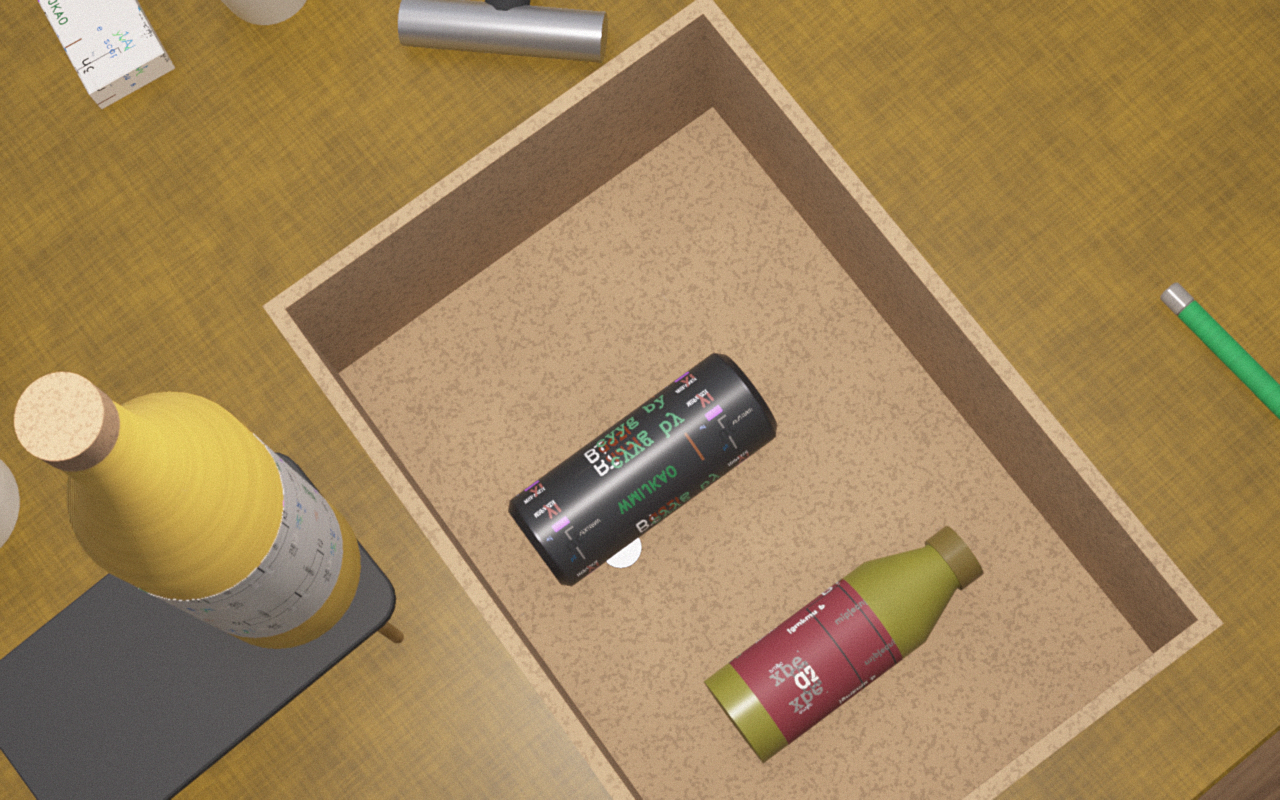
What distance is the can at (643, 468) from the camera at? Use a full sentence.
In camera coordinates, the can at (643, 468) has a depth of 997 millimetres.
Is it the case that the spot at pixel (1143, 658) is closer to the camera than the bottle at (194, 509)? Yes or no?
No.
Camera-to-spot at pixel (673, 153) range? Use a full sentence.
The estimated depth of the spot at pixel (673, 153) from the camera is 1092 millimetres.
What's the depth to the spot at pixel (987, 532)? Use a full sentence.
From where the picture was taken, the spot at pixel (987, 532) is about 1029 millimetres away.
From where this photo was taken, how far away is the spot at pixel (797, 765)? Use a full sentence.
From the viewpoint of this photo, the spot at pixel (797, 765) is 1008 millimetres away.
The bottle at (194, 509) to the spot at pixel (1143, 658), how far? Use a full sentence.
The actual distance between the bottle at (194, 509) and the spot at pixel (1143, 658) is close to 493 millimetres.
Where along the depth axis is the spot at pixel (14, 677), counting from the camera? Use a full sentence.
Measured from the camera, the spot at pixel (14, 677) is 960 millimetres away.
Depth of the spot at pixel (497, 523) from the viewer? Use a full sentence.
In this image, the depth of the spot at pixel (497, 523) is roughly 1049 millimetres.
